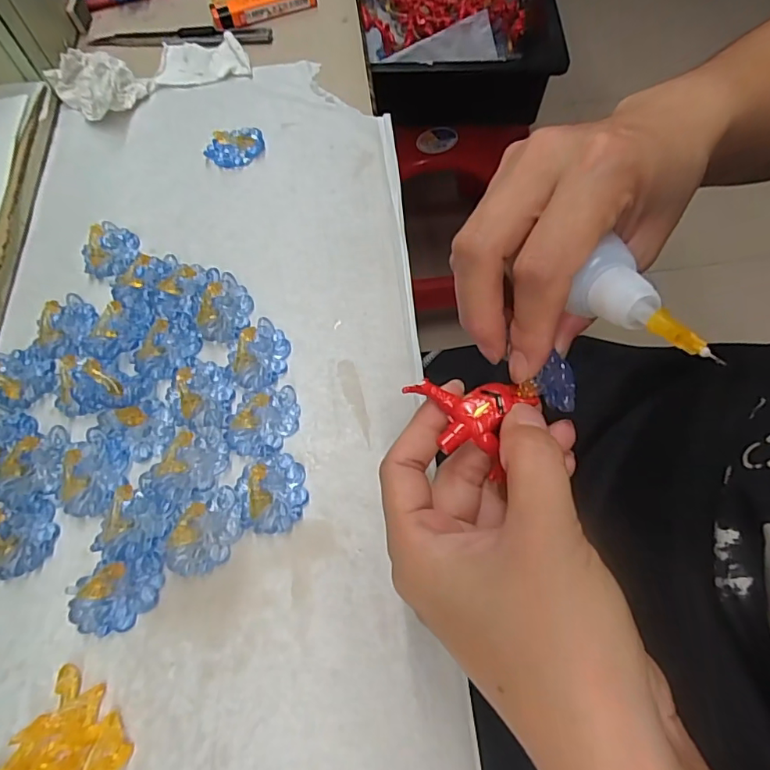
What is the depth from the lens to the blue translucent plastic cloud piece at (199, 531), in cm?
21.7
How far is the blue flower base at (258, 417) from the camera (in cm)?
24.0
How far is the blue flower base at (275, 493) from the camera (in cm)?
22.4
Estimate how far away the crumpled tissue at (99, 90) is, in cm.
34.4
